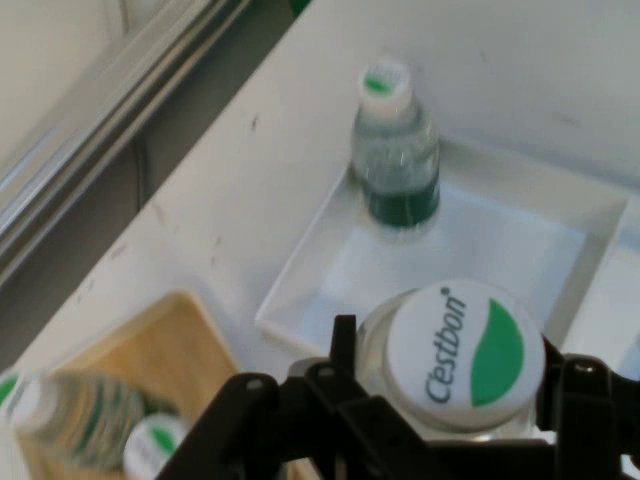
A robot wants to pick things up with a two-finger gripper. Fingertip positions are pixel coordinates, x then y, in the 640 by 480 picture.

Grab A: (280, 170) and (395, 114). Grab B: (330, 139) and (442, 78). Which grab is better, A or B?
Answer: B

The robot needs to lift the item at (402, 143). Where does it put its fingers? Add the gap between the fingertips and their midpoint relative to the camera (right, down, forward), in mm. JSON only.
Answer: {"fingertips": [[348, 124], [428, 105]], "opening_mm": 50, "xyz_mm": [42, -77, 376]}

